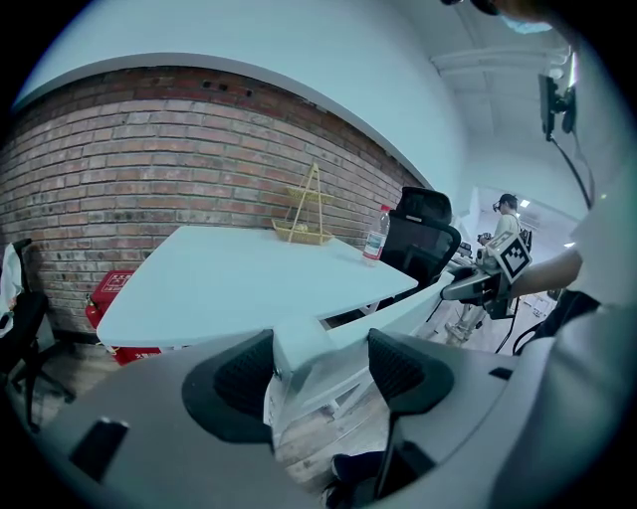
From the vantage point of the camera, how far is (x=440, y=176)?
1.287 meters

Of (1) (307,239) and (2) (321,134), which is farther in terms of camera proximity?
(2) (321,134)

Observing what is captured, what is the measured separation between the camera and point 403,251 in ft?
2.793

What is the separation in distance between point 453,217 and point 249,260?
304.6cm

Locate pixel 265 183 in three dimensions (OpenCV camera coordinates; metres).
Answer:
(-0.258, -0.339, 0.631)

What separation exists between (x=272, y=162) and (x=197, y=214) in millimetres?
401

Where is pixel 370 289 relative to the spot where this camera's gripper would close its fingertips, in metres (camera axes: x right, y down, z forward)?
(0.119, 0.032, 0.263)

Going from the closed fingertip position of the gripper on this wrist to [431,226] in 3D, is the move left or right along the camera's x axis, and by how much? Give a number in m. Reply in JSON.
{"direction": "right", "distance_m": 0.567}

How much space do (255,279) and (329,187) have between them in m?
0.713

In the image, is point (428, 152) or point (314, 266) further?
point (428, 152)

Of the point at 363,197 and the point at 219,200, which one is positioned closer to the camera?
the point at 219,200

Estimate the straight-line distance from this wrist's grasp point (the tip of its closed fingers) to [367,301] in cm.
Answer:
23.7

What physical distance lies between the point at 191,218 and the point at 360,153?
0.988m

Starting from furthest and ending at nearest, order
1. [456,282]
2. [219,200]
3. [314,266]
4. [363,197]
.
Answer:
[363,197], [219,200], [314,266], [456,282]

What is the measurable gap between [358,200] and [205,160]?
2.899 feet

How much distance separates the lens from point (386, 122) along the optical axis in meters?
0.685

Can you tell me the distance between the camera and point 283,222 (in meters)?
0.719

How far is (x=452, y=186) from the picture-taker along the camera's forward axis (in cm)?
159.4

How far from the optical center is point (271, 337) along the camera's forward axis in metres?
0.081

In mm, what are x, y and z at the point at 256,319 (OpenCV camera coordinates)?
(-95, 92, 201)

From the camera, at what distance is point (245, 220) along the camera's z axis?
0.647 m

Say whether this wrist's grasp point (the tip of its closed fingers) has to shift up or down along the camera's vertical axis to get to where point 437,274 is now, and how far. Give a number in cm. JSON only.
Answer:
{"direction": "down", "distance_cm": 4.8}

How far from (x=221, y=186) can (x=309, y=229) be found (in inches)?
17.76

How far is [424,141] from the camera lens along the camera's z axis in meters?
0.933

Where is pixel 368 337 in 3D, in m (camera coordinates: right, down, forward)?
(0.033, 0.056, 0.095)

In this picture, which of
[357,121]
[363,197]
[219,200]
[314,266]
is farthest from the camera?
[363,197]

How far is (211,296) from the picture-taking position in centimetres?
21.3
